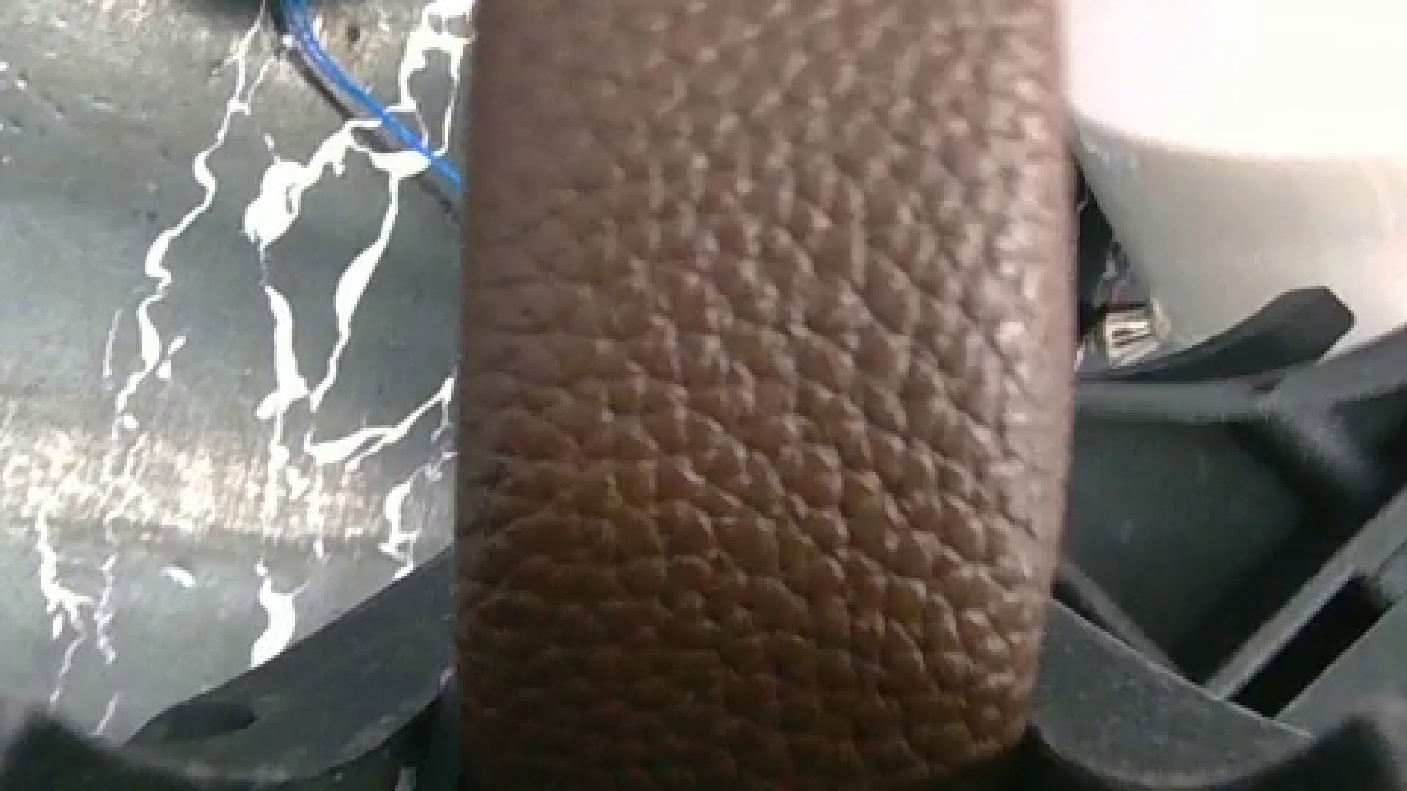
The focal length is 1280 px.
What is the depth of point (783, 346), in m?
0.075
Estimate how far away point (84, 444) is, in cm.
28.3
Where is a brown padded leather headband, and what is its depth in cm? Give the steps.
Position in the image: (771, 205)
Edges: (464, 277), (1069, 277)
Span in the image = 1069 - 464 = 605 px
Real span ≈ 3.7 cm
Distance = focal length * real span / span in the image = 1280 * 3.7 / 605 = 7.8 cm
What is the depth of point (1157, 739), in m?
0.076
